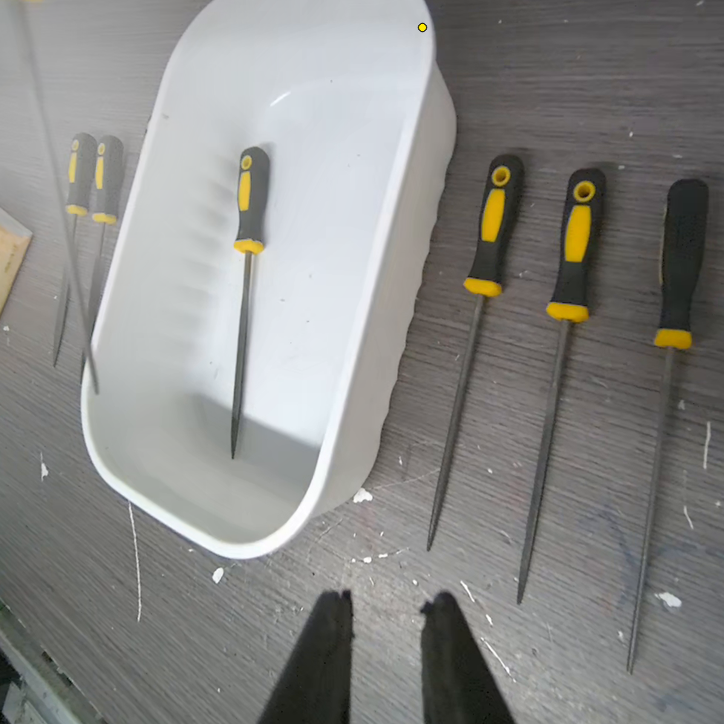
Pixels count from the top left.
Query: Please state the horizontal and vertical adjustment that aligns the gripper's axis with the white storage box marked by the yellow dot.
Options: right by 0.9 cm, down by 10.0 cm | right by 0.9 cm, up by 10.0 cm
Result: right by 0.9 cm, up by 10.0 cm
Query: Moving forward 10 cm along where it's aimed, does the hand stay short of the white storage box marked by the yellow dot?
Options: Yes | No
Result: Yes
